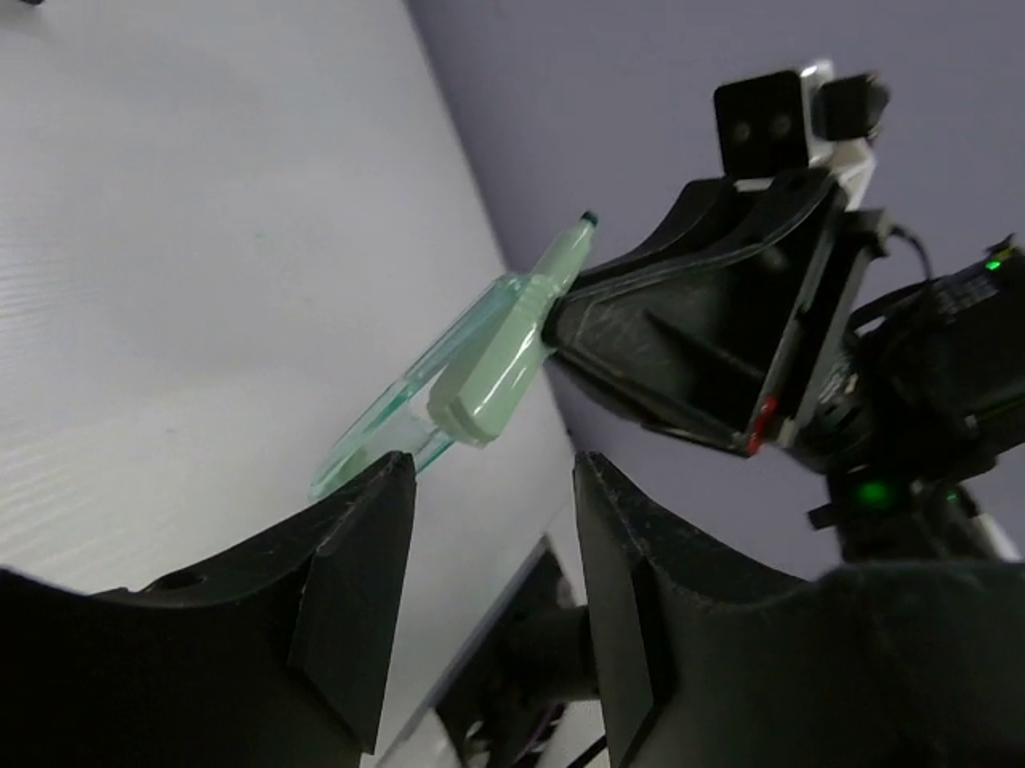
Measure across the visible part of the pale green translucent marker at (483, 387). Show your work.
Real size: about 2.8 cm
Edge pixels: (437, 341), (512, 415)
Size in pixels = sqrt((512 - 437)^2 + (415 - 341)^2) = 105 px
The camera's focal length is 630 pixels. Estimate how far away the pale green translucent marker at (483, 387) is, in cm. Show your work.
Depth = focal length * real size / size in pixels = 630 * 2.8 / 105 = 16.8 cm
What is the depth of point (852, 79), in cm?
23.3
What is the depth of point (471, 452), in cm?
48.5
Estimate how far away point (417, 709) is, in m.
0.357
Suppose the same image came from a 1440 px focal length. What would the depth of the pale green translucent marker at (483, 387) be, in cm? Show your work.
Depth = focal length * real size / size in pixels = 1440 * 2.8 / 105 = 38.4 cm
